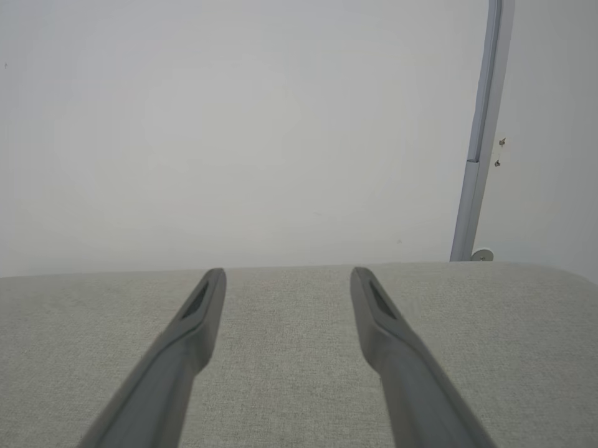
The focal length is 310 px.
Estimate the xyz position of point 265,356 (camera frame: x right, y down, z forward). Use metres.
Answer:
(-0.033, 0.126, 0.292)

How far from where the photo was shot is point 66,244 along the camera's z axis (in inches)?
23.69

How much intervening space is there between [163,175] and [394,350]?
55.2 centimetres

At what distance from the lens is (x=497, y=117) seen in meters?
0.538

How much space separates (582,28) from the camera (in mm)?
483

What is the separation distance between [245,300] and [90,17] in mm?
479

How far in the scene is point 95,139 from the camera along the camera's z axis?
0.512 metres

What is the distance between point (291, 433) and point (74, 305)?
35.0 centimetres

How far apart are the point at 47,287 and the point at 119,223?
17.0 cm

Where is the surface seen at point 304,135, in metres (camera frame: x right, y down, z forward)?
(0.008, -0.148, 0.515)

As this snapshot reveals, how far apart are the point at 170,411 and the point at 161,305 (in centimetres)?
35.2

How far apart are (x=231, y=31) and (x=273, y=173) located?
0.227m

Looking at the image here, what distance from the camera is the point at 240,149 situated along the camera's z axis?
0.524m

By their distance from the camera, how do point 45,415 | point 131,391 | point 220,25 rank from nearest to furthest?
1. point 131,391
2. point 45,415
3. point 220,25

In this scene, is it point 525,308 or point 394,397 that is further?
point 525,308

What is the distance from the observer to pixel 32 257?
615mm

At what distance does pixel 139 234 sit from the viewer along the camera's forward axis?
0.597 m

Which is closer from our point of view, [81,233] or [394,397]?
[394,397]

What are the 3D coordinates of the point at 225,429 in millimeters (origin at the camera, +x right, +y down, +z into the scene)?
(-56, 158, 232)

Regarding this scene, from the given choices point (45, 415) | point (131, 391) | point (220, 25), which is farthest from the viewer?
point (220, 25)

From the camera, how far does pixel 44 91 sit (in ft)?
1.565

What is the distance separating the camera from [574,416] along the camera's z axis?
0.753 feet

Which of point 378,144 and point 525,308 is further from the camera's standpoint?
point 378,144
